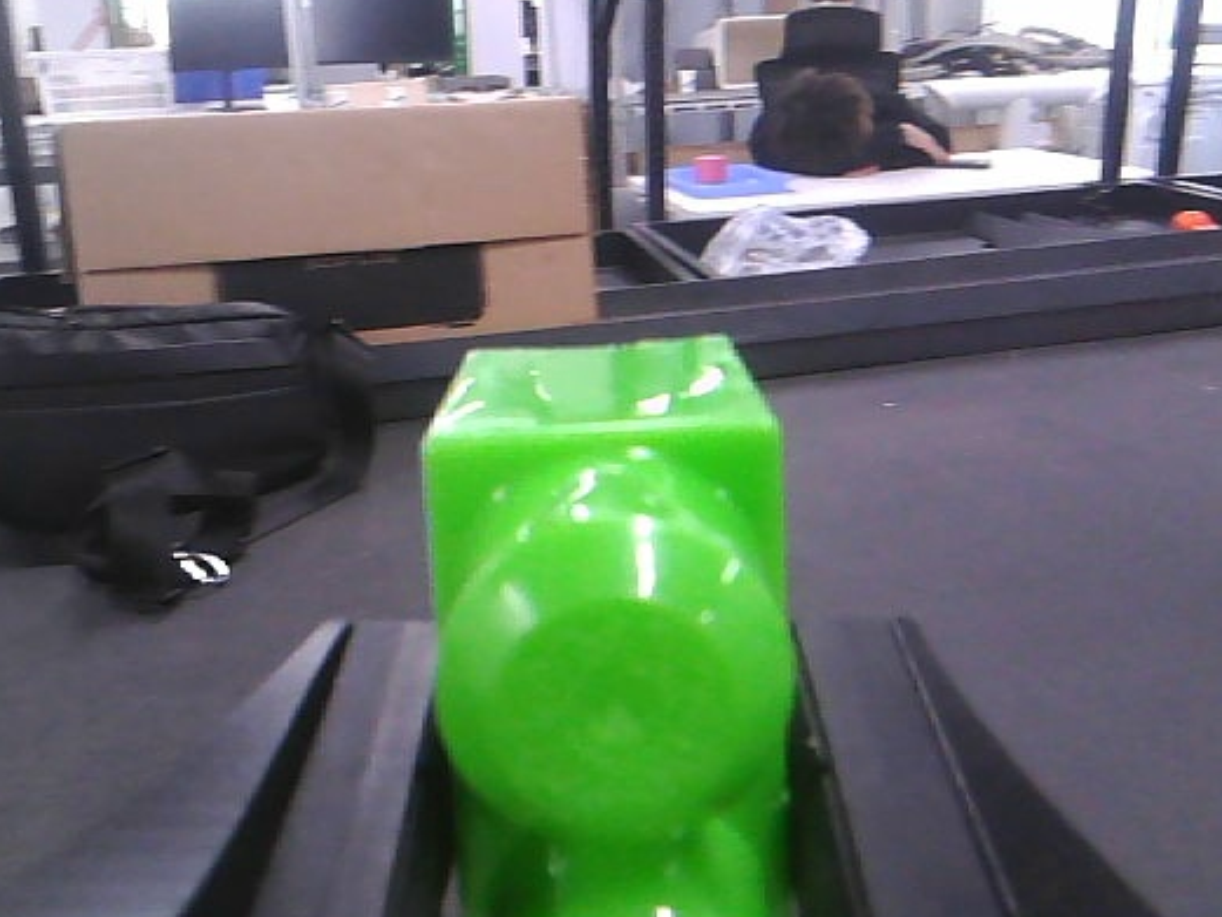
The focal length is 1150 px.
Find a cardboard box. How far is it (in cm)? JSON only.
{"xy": [421, 219], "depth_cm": 104.6}
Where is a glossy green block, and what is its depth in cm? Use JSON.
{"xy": [603, 481], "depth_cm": 9.4}
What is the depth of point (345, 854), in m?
0.081
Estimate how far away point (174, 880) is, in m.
0.072
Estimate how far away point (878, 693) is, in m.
0.094
